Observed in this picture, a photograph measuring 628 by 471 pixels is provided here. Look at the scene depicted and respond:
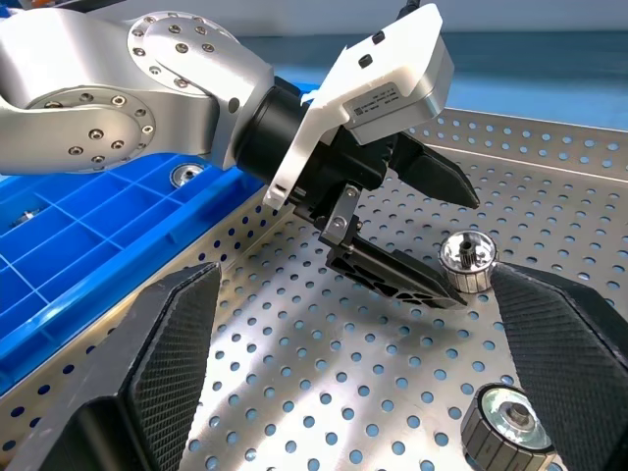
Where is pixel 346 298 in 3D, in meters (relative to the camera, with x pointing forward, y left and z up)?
(0.259, -0.028, -0.042)

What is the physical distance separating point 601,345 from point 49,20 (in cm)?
19.8

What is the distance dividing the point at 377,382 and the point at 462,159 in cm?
22.2

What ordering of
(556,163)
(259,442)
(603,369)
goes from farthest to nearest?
(556,163)
(259,442)
(603,369)

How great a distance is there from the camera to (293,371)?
0.750 feet

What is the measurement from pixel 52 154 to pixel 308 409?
174mm

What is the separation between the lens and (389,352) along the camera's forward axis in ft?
0.74

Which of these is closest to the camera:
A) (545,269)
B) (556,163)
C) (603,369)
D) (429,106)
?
(603,369)

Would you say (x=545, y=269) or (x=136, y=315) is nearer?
(x=136, y=315)

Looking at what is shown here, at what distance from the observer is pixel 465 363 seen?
8.30 inches

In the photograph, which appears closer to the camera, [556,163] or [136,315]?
[136,315]

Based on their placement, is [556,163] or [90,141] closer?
[90,141]

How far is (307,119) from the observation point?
16.4 centimetres

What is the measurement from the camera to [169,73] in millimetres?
165

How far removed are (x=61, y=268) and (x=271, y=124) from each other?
0.23m

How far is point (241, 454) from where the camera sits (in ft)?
0.66

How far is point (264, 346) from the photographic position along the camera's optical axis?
0.24 meters

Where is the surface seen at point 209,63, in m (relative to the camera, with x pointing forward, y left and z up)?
(0.171, 0.043, 0.077)

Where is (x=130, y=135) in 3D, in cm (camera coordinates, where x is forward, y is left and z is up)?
(16.5, 7.5, 4.3)

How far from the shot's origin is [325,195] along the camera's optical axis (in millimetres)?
202

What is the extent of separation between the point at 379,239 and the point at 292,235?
0.227ft

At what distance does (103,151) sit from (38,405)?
0.525 feet

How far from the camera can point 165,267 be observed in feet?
0.85
